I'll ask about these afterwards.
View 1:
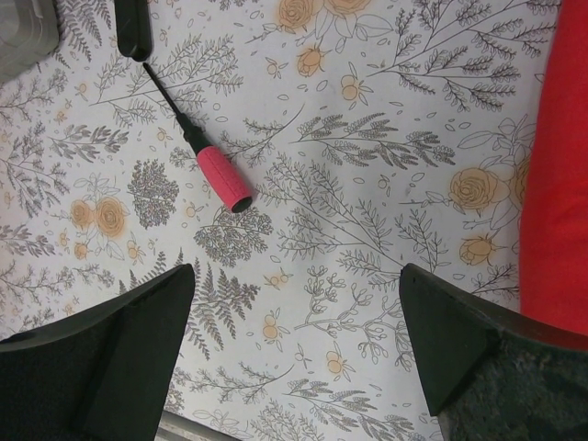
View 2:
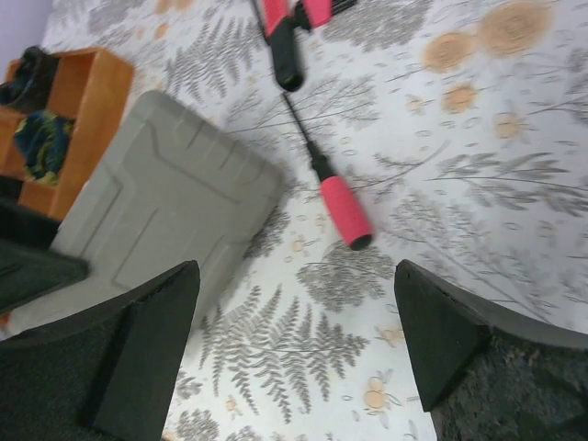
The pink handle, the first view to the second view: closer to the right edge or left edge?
Right edge.
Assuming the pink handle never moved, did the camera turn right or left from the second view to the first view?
Right.
